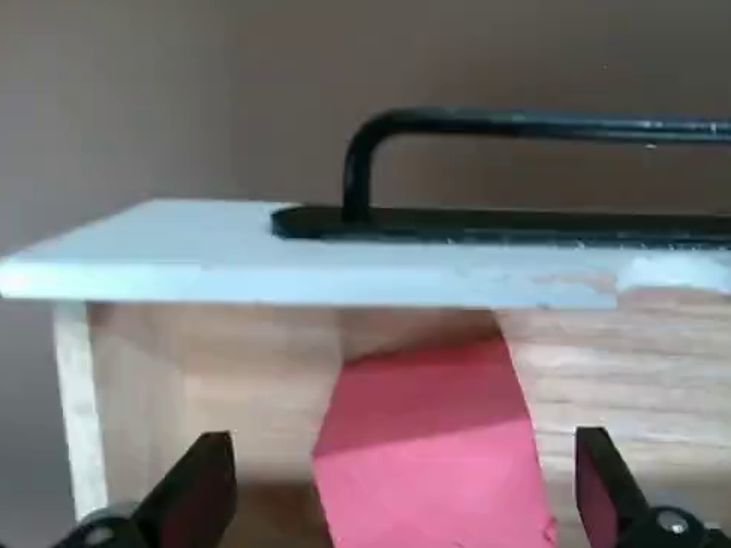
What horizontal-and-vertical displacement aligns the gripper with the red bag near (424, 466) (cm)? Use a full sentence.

Along its own axes, the gripper should go toward the red bag near (424, 466) by 0.4 cm right and 0.2 cm down.

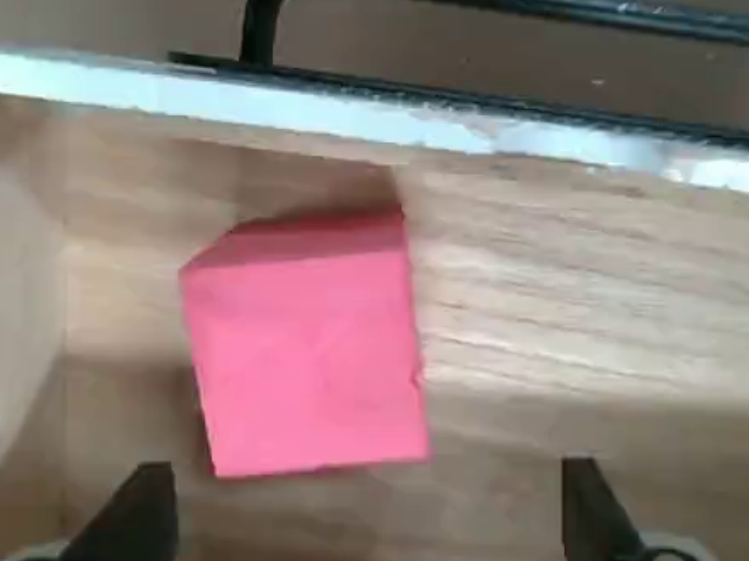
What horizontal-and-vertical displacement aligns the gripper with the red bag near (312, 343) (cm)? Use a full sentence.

Along its own axes, the gripper should go toward the red bag by 1.6 cm left and 2.6 cm up.

